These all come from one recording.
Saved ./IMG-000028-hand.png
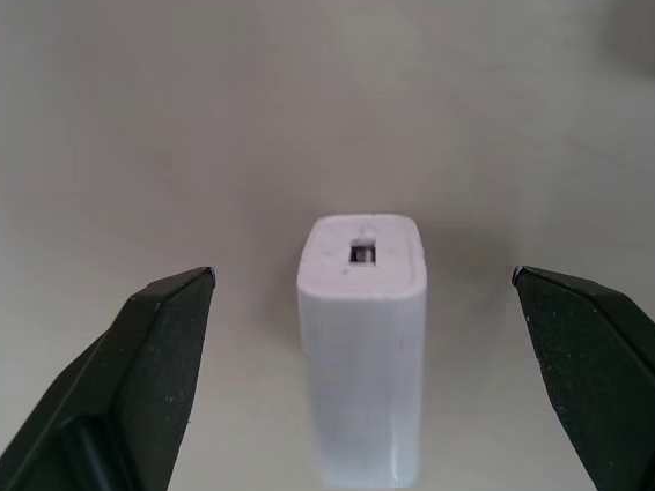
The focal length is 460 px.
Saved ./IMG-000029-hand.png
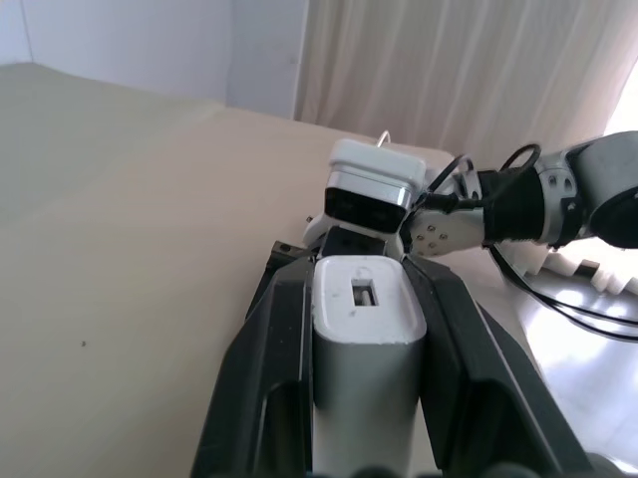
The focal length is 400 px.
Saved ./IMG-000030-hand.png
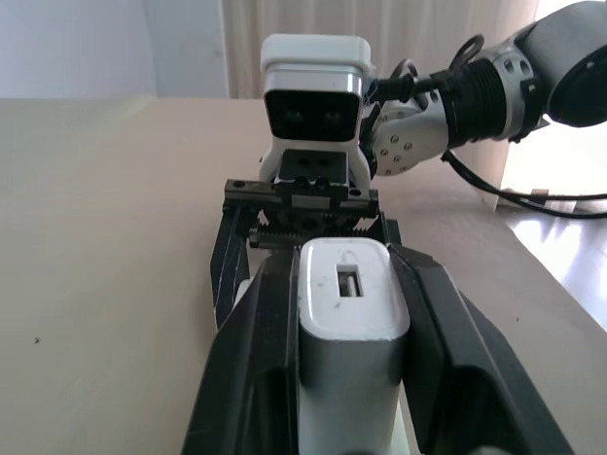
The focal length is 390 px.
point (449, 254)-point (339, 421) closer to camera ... point (339, 421)
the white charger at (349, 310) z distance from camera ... 7.6 centimetres
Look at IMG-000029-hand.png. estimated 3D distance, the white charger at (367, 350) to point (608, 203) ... 26.4 centimetres
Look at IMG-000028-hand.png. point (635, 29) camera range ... 8.3 centimetres
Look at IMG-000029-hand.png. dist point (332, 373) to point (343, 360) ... 0.4 centimetres
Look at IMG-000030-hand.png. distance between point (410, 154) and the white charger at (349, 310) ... 21.8 centimetres
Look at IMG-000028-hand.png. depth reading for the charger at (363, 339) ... 8.0 centimetres
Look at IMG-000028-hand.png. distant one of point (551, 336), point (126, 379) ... point (551, 336)
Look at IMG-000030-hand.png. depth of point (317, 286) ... 8.1 centimetres
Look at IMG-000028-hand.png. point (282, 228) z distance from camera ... 10.7 centimetres
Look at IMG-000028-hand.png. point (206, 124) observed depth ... 9.7 centimetres
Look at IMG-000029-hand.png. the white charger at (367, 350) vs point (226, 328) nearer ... the white charger at (367, 350)
